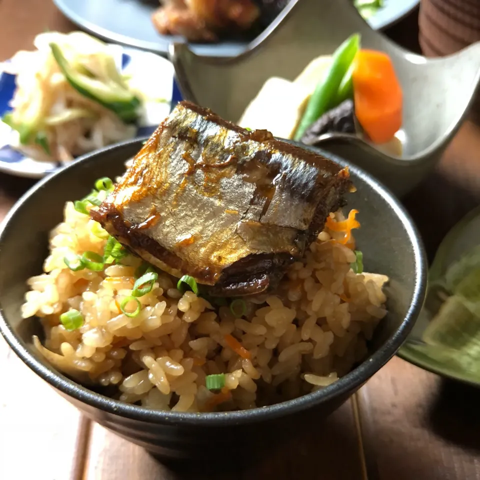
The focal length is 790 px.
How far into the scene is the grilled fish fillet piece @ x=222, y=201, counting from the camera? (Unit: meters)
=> 0.208 m
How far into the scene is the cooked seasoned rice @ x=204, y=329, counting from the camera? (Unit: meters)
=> 0.207 m
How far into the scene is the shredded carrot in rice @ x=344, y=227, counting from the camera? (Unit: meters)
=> 0.223 m
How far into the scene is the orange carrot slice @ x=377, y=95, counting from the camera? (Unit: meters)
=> 0.304 m
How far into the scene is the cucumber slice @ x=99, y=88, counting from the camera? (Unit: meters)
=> 0.344 m
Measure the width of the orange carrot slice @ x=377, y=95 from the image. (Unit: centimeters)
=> 1.9 cm
